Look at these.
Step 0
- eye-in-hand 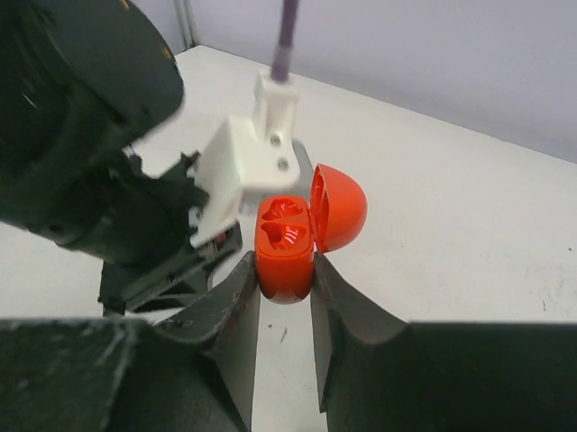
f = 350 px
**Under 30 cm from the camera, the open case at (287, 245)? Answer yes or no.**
Yes.

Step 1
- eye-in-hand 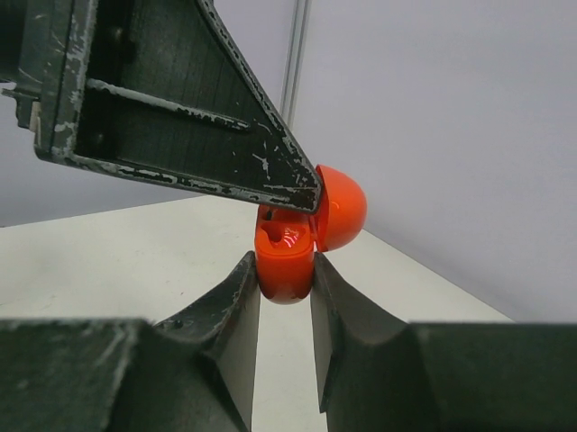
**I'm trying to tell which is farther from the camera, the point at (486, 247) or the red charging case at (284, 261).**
The point at (486, 247).

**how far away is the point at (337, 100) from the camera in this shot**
80.5 cm.

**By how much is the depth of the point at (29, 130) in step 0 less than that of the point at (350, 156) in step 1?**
68.2 cm.

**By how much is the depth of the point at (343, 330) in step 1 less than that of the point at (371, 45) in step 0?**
55.0 cm.

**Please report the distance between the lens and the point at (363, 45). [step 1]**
72.4 cm.

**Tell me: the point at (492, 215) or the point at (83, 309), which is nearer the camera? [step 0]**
The point at (83, 309).

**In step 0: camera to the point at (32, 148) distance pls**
12.8 cm.

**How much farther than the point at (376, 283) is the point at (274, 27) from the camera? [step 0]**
35.1 cm.

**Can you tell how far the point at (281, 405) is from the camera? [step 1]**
37.4 cm.

